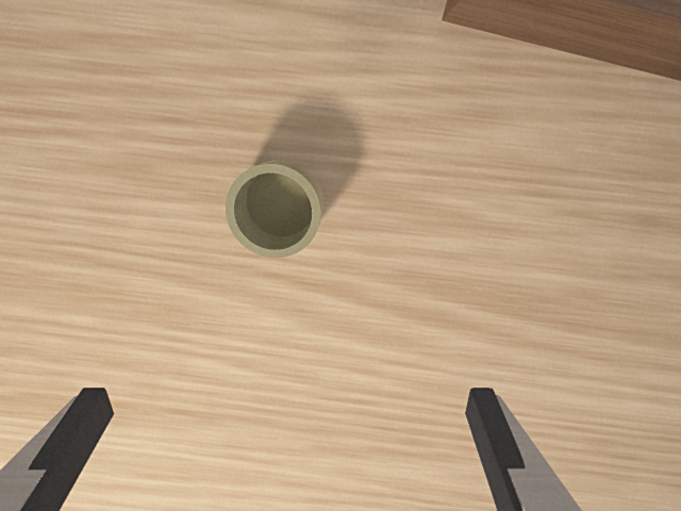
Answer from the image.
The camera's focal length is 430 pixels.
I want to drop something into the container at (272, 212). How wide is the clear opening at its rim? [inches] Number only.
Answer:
1.0
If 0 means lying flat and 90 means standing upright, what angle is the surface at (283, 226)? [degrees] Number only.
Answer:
0
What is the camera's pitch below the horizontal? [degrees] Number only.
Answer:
71
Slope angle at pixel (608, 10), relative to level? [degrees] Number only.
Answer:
90
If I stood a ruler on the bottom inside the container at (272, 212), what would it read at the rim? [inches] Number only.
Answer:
0.6
